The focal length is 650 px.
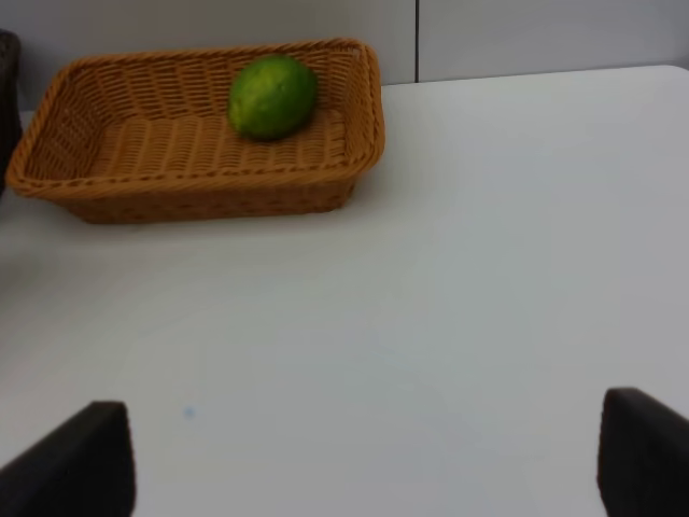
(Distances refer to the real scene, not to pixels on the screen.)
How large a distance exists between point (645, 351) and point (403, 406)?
6.58 inches

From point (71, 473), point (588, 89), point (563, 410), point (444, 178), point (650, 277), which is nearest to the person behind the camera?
point (71, 473)

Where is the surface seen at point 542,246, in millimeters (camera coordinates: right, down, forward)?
(156, -13, 508)

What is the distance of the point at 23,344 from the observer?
1.568 ft

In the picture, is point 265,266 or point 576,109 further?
point 576,109

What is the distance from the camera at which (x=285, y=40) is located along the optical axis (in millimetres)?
663

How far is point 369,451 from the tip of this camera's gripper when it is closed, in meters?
0.287

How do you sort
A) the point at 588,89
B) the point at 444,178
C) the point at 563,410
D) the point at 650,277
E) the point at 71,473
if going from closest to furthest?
the point at 71,473, the point at 563,410, the point at 650,277, the point at 444,178, the point at 588,89

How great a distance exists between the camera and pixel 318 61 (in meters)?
0.637

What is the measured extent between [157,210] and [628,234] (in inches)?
14.91

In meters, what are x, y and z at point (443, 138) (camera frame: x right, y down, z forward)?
(0.096, -0.119, 0.622)

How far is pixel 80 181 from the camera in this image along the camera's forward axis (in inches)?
19.82

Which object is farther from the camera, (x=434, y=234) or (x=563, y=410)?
(x=434, y=234)

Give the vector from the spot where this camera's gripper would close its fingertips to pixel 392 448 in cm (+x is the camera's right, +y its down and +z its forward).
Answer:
(2.6, 8.2, 27.5)

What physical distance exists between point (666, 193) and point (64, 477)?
550mm

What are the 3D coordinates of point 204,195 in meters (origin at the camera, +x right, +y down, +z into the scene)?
(-0.109, -0.053, 0.514)

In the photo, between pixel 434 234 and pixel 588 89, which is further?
pixel 588 89

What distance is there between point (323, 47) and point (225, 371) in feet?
1.123

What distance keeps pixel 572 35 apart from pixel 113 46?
1.532ft

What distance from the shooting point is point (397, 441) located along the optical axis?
0.398 m

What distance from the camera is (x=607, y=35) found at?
0.665 m

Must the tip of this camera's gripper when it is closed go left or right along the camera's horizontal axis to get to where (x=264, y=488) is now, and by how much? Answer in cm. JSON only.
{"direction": "left", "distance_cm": 5.1}

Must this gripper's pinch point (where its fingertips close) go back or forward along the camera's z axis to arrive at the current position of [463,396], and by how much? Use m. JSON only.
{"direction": "forward", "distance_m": 0.297}

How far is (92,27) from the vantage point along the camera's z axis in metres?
0.653

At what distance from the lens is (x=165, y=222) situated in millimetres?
561

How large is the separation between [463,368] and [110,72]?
0.454 meters

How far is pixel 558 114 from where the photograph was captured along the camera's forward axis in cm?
63.6
